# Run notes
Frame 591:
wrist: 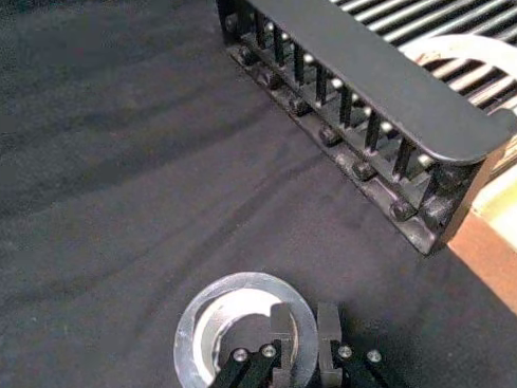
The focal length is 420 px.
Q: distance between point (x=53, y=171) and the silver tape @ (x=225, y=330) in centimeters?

15.8

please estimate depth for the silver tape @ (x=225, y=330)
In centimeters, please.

18.9

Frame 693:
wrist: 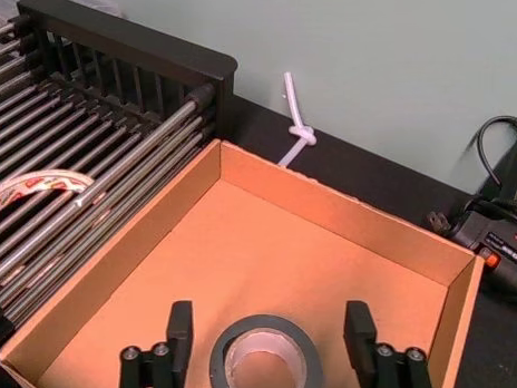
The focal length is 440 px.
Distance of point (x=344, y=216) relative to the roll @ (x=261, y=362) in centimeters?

11.4

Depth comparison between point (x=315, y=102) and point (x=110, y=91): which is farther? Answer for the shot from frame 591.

point (x=110, y=91)

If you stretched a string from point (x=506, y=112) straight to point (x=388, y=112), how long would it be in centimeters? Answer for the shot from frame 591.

4.8

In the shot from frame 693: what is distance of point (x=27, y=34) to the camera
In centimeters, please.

37.8

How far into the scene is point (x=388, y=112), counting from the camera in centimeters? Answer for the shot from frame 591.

14.9

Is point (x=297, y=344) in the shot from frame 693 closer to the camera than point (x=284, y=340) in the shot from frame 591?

no

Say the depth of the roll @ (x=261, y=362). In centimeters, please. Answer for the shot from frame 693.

25.7

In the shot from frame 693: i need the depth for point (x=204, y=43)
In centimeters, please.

43.2

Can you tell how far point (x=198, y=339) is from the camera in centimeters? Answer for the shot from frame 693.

26.4

